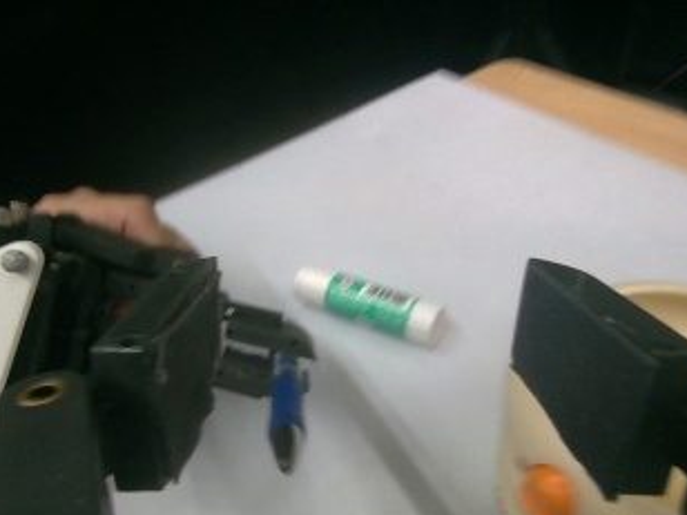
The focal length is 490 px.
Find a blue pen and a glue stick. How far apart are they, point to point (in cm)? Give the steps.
Blue pen: pixel (286, 422), depth ~ 19.1 cm
Glue stick: pixel (382, 306), depth ~ 28.6 cm
Difference across the image ~ 6.3 cm
Depth difference = 28.6 - 19.1 = 9.5 cm
Distance = sqrt(difference across the image**2 + depth difference**2) = sqrt(6.3**2 + 9.5**2) = 11.4 cm
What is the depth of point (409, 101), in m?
0.500
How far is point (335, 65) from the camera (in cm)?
108.1
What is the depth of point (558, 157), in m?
0.386
